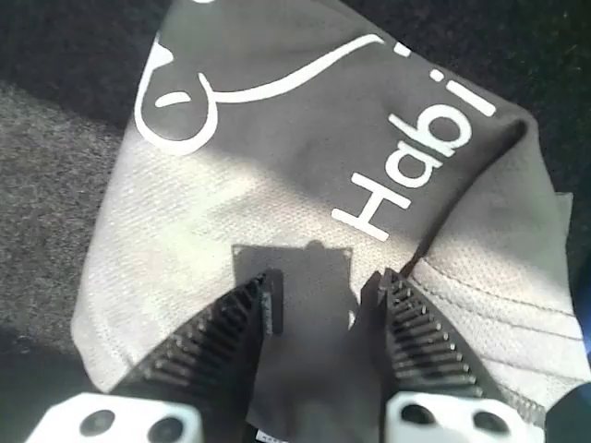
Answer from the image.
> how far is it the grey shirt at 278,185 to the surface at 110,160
7.0 centimeters
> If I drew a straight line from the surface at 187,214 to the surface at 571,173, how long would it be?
14.2 centimeters
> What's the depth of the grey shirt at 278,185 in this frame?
14.2 centimeters
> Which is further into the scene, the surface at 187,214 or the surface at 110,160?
The surface at 110,160
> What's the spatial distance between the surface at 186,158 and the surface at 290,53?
4.9 centimeters
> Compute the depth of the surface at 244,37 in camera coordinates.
13.8 centimeters
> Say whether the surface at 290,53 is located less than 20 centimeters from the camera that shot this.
Yes
